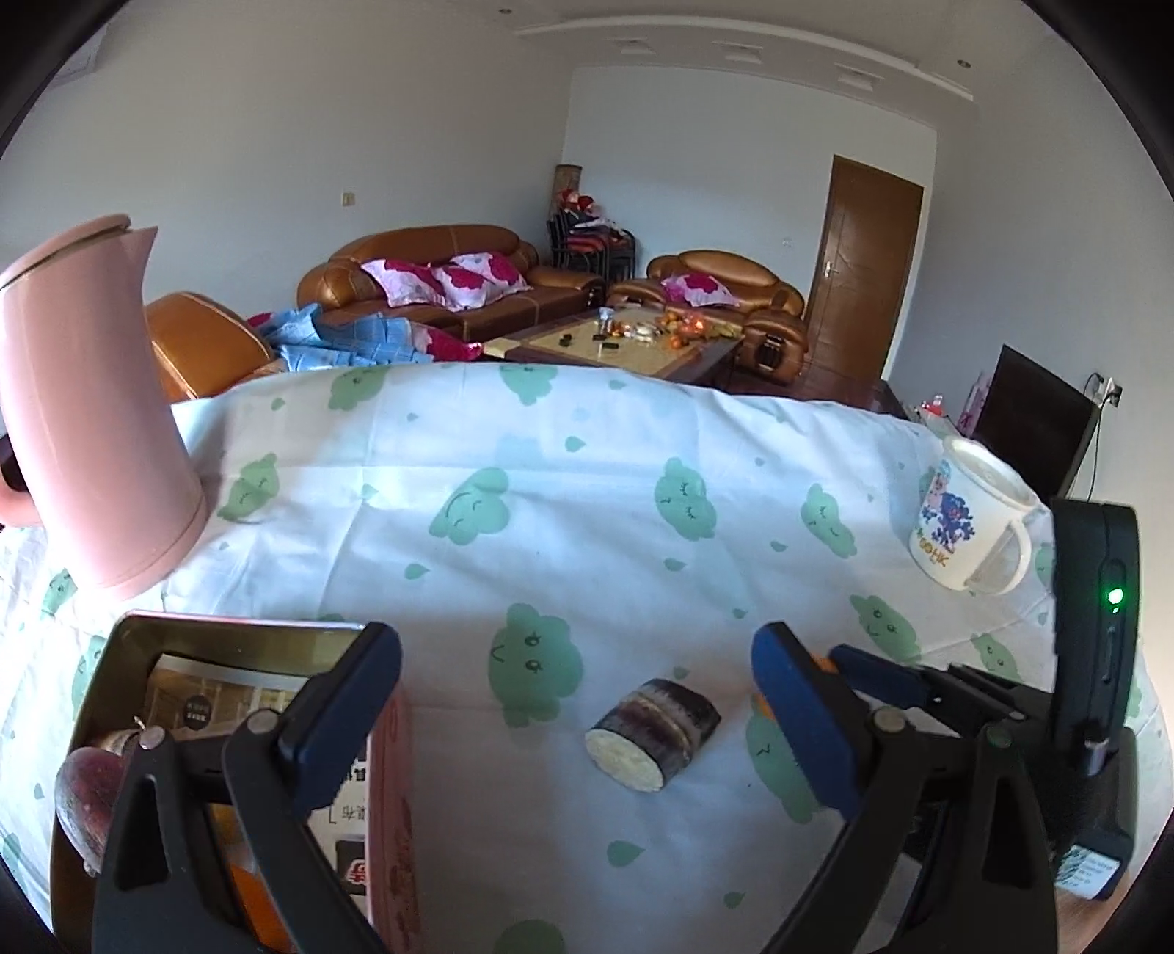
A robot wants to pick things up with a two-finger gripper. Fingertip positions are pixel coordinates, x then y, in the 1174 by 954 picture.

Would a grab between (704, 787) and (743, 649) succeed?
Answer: No

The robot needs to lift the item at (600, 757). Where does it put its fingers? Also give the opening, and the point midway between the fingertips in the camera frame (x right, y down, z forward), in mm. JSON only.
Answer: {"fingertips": [[594, 701], [705, 783]], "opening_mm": 60, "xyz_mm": [30, 98, 163]}

